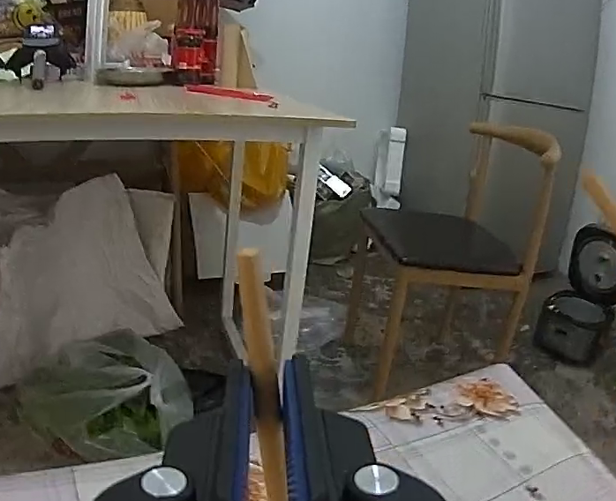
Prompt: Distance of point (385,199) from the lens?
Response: 220.6 centimeters or so.

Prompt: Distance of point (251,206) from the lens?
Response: 179.2 centimeters or so.

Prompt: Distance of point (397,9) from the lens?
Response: 218.4 centimeters or so.

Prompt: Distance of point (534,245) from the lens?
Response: 119.6 centimeters or so.

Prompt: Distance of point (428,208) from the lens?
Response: 215.3 centimeters or so.

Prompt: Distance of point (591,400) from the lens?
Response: 141.0 centimeters or so.

